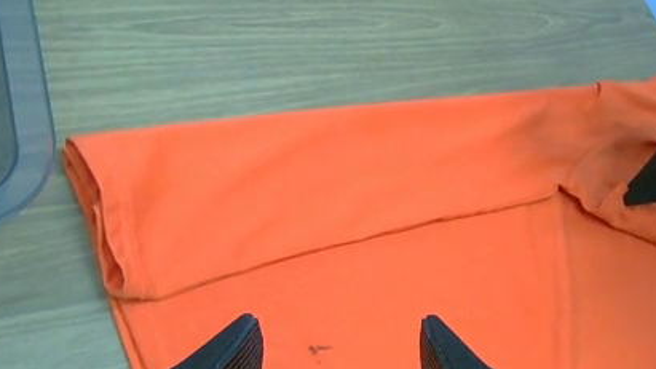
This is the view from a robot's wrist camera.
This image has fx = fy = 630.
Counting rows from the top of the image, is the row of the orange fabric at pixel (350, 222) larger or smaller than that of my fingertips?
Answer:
smaller
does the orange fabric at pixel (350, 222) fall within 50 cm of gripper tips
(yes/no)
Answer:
yes
